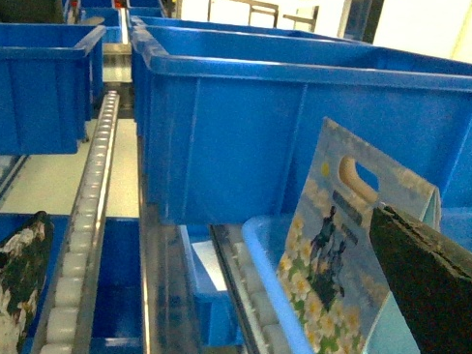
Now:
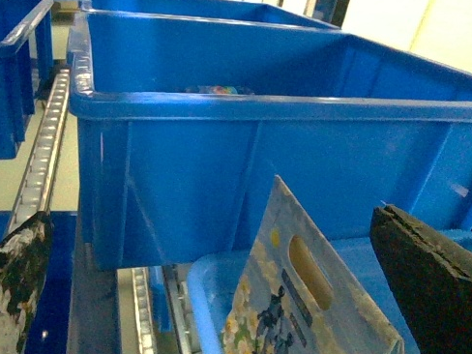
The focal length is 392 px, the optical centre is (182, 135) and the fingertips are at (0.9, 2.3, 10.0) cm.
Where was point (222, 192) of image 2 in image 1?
[273, 152]
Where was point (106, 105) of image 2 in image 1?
[180, 64]
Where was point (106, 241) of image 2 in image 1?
[172, 194]
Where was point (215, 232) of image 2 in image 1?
[265, 194]
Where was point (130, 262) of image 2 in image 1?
[191, 218]
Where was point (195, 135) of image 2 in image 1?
[251, 95]
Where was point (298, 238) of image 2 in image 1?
[347, 158]
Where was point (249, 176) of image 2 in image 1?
[295, 139]
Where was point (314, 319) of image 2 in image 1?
[363, 216]
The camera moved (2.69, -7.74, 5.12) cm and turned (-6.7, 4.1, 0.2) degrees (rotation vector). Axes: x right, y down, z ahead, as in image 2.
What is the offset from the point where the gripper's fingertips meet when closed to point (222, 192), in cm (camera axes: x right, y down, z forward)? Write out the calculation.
Match in image 1: (273, 152)
Lens distortion: small
With the camera's turn undone = (273, 152) rotated by (6.7, -4.1, -0.2) degrees = (244, 106)
Shift in y = 106 − 192 = -86 px
Pixels from centre = 106 − 135 = -29 px
Depth = (focal length × move down − pixels from centre × move ahead) ÷ shift = (392 × (-7.74) − (-29) × 5.12) ÷ (-86) = (-3034.08 − (-148.48)) ÷ (-86) = -2885.6 ÷ (-86) = 33.6 cm
Right of the camera = (x − centre x) × depth ÷ focal length = (222 − 182) × 33.6 ÷ 392 = 3.4 cm
Down from the camera = (y − centre y) × depth ÷ focal length = (192 − 135) × 33.6 ÷ 392 = 4.9 cm
Offset = (right, down, depth) − fingertips = (3.4, 4.9, 33.6) − (0.9, 2.3, 10.0) = (2.5, 2.6, 23.6) cm
Between the fingers? no
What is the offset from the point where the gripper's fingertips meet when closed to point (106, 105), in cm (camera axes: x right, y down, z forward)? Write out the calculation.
Match in image 1: (180, 64)
Lens distortion: small
With the camera's turn undone = (180, 64) rotated by (6.7, -4.1, -0.2) degrees = (151, 15)
Shift in y = 15 − 105 = -90 px
Pixels from centre = 15 − 135 = -120 px
Depth = (focal length × move down − pixels from centre × move ahead) ÷ shift = (392 × (-7.74) − (-120) × 5.12) ÷ (-90) = (-3034.08 − (-614.4)) ÷ (-90) = -2419.68 ÷ (-90) = 26.9 cm
Right of the camera = (x − centre x) × depth ÷ focal length = (106 − 182) × 26.9 ÷ 392 = -5.2 cm
Down from the camera = (y − centre y) × depth ÷ focal length = (105 − 135) × 26.9 ÷ 392 = -2.1 cm
Offset = (right, down, depth) − fingertips = (-5.2, -2.1, 26.9) − (0.9, 2.3, 10.0) = (-6.1, -4.4, 16.9) cm
Between the fingers? no
